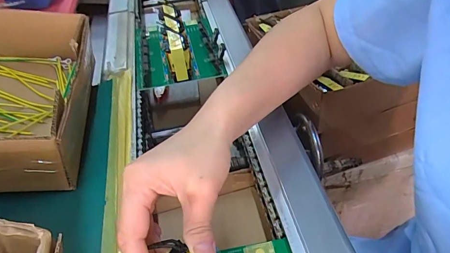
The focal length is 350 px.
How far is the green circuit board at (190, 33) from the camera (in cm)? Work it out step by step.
Opposite edges: (160, 0), (160, 86)
Physical size ≈ 12.9 cm
Apparent size = 86 - 0 = 86 px
Depth = focal length * physical size / apparent size = 350 * 12.9 / 86 = 52.5 cm
